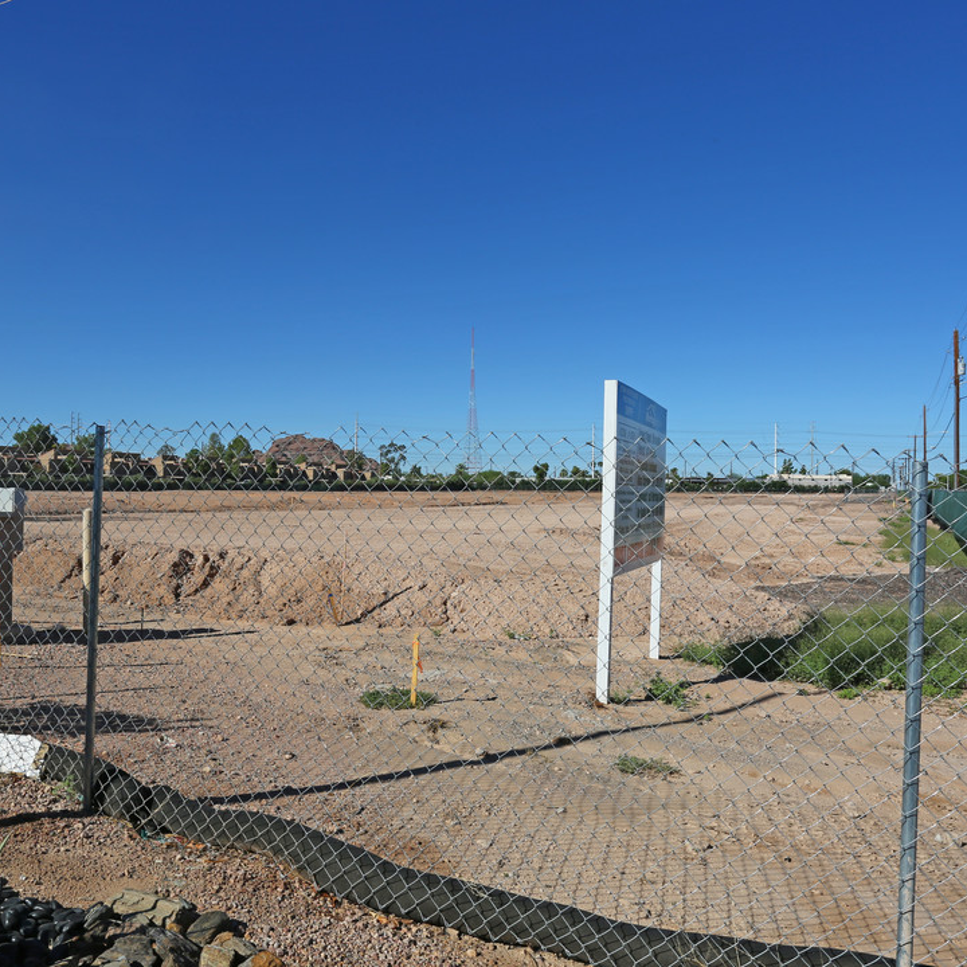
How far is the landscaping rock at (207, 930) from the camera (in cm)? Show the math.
Endpoints: (189, 939), (226, 913)
Actual span ≈ 15.9 cm
Apparent span = √((226 - 189)² + (939 - 913)²) = 45 px
Focal length ≈ 860 px
Depth = focal length · actual span / apparent span = 860 · 15.9 / 45 = 303.9 cm
